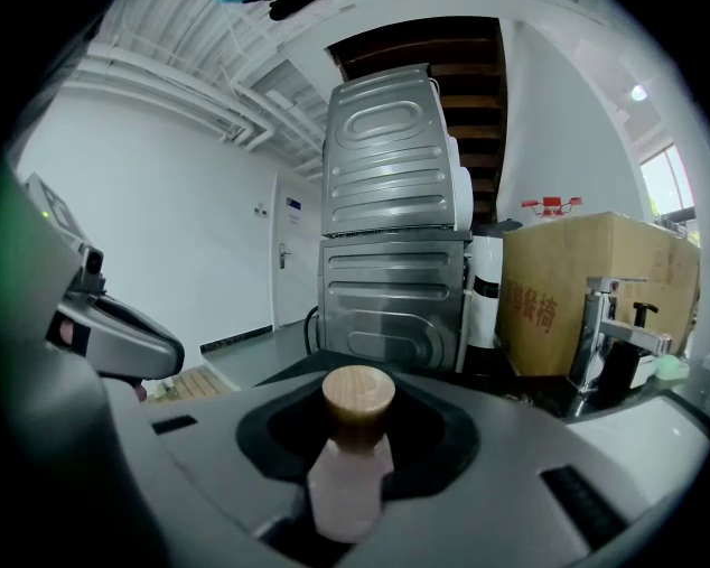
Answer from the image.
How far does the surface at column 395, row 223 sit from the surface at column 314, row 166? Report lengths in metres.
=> 2.325 m
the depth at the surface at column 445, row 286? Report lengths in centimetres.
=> 45.7 cm
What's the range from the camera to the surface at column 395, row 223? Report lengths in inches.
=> 19.9 in
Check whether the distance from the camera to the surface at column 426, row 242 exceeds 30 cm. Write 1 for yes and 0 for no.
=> 1
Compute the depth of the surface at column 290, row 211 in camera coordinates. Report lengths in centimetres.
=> 221.1 cm
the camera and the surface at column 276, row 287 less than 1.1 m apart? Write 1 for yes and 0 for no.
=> 0
